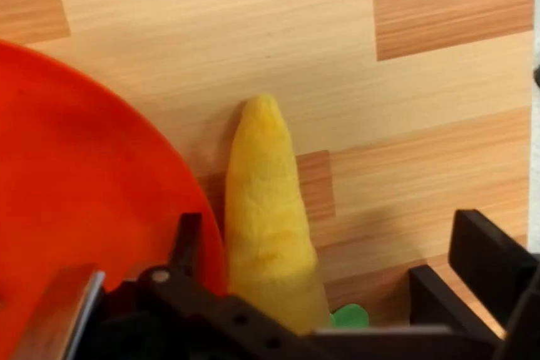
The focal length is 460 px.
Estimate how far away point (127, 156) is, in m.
0.18
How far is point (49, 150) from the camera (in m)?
0.18
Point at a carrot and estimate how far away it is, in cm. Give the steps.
Location: (267, 214)
Edge pixels: (224, 227), (305, 209)
Apparent span = sqrt((305 - 224)**2 + (227 - 209)**2) = 83 px
Actual span ~ 3.3 cm
Depth = focal length * actual span / apparent span = 460 * 3.3 / 83 = 18.3 cm
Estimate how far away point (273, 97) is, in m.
0.18
